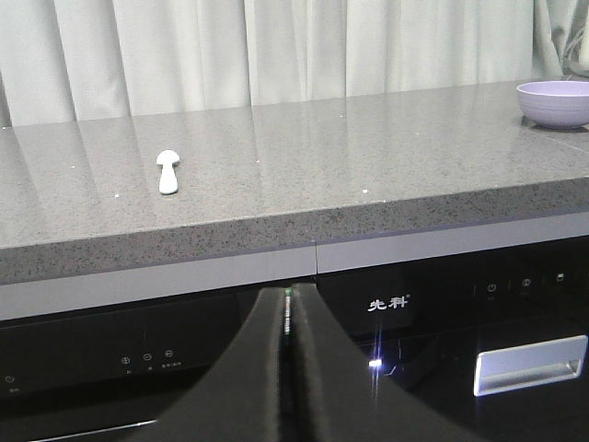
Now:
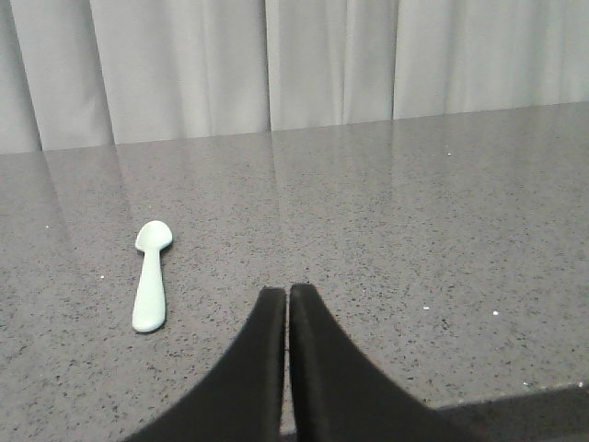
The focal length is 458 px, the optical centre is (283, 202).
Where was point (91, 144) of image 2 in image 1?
[113, 115]
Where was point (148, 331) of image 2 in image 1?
[169, 193]
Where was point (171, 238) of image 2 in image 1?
[179, 159]
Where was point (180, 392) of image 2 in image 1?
[187, 210]
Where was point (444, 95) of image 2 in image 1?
[385, 78]
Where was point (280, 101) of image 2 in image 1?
[258, 83]
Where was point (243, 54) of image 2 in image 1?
[229, 47]
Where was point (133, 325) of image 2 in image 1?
[160, 191]
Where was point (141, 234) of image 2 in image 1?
[159, 157]
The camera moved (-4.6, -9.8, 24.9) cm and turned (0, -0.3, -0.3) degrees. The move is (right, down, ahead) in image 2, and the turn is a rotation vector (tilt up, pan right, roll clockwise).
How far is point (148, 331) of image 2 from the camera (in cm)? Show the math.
Same point in image 1: (169, 193)
Lens distortion: small
Corrected for the turn = (169, 193) rotated by (0, 0.3, 0.3) degrees = (172, 192)
Disparity in y = 192 − 331 = -139 px
Pixels from centre = 192 − 202 = -10 px
Depth = (focal length × move down − pixels from centre × move ahead) ÷ disparity = (458 × (-9.8) − (-10) × 24.9) ÷ (-139) = (-4488.4 − (-249)) ÷ (-139) = -4239.4 ÷ (-139) = 30.5 cm
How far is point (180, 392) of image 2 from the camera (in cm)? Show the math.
Same point in image 1: (187, 210)
Lens distortion: small
Corrected for the turn = (187, 210) rotated by (0, 0.3, 0.3) degrees = (189, 209)
Disparity in y = 209 − 392 = -183 px
Pixels from centre = 209 − 202 = 7 px
Depth = (focal length × move down − pixels from centre × move ahead) ÷ disparity = (458 × (-9.8) − 7 × 24.9) ÷ (-183) = (-4488.4 − 174.3) ÷ (-183) = -4662.7 ÷ (-183) = 25.5 cm
